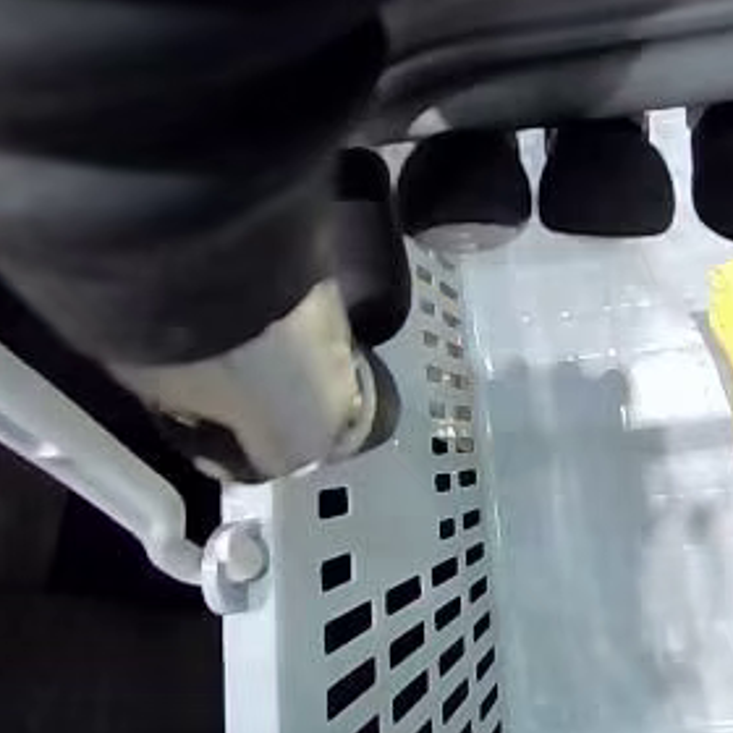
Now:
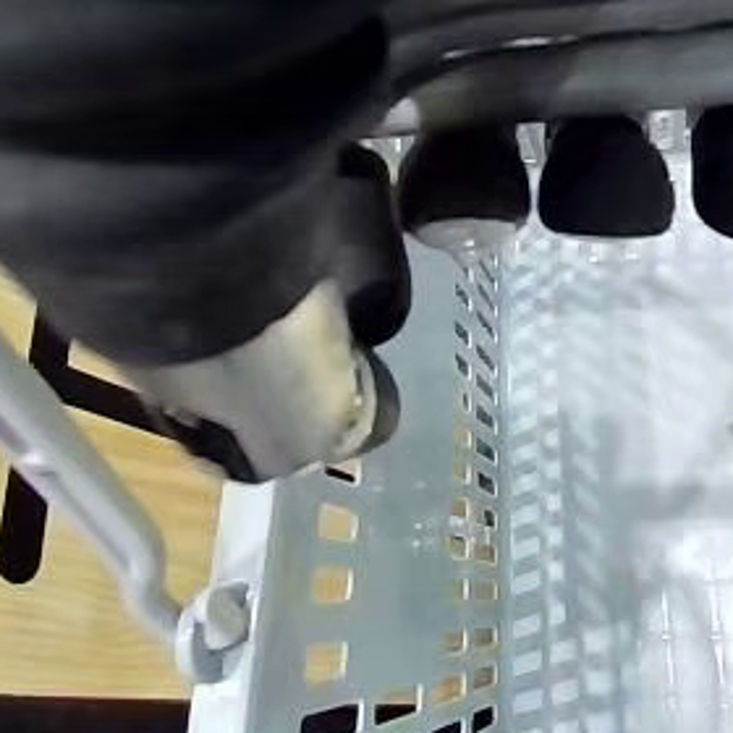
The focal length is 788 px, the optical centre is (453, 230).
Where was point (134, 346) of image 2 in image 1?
on the gripper
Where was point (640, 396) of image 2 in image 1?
out of view
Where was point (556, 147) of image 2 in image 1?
on the gripper
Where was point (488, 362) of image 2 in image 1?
out of view
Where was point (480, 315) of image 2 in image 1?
out of view
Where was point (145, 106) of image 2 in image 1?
on the gripper
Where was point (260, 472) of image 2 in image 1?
on the gripper
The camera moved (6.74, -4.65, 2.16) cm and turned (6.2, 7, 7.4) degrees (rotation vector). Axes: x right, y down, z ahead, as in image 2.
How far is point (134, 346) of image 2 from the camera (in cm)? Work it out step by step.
In image 1: it moves with the camera, so can't triangulate
Depth: about 7.3 cm
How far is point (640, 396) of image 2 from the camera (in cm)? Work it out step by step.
In image 1: out of view, so can't triangulate
Depth: about 32.7 cm
